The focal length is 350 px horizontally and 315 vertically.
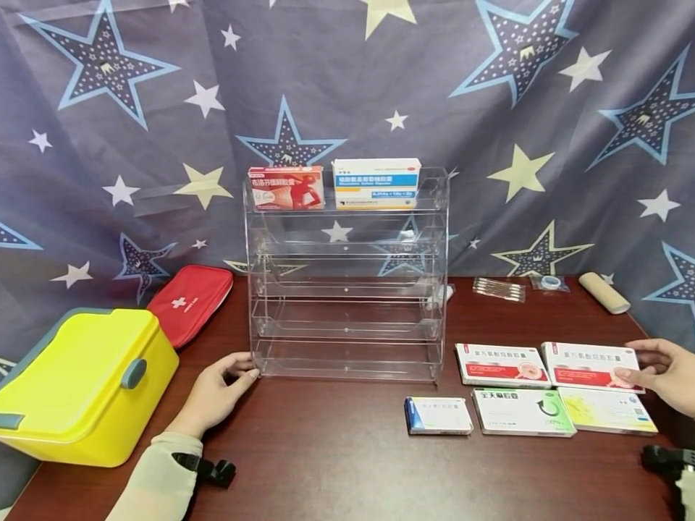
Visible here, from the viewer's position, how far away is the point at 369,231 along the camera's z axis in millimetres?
721

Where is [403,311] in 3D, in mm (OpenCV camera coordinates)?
(117, 119, 752)

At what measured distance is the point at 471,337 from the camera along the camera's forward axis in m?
0.666

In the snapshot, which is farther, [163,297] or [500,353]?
[163,297]

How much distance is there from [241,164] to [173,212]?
0.637 feet

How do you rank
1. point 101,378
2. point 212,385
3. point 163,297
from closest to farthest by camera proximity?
point 101,378
point 212,385
point 163,297

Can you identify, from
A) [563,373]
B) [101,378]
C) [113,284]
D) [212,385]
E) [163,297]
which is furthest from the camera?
[163,297]

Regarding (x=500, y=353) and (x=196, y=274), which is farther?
(x=196, y=274)

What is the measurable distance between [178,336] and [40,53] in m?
0.537

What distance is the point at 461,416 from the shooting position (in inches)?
20.71

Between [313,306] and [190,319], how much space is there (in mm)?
249

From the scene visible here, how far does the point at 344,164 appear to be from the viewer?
0.520m

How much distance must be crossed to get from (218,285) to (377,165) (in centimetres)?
46.2

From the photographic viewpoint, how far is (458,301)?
0.764m

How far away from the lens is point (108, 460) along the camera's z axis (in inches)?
19.04

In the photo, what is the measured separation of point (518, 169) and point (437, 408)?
47.4 centimetres

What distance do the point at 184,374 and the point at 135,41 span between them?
0.611 m

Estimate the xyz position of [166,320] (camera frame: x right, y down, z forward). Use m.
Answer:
(-0.370, 0.136, 0.697)

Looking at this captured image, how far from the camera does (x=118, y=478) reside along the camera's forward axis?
0.500 m

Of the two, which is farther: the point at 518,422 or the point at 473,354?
the point at 473,354

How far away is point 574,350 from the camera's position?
0.595m

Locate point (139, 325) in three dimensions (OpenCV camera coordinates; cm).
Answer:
(-32.5, 11.3, 52.8)

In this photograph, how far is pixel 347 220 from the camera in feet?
2.269
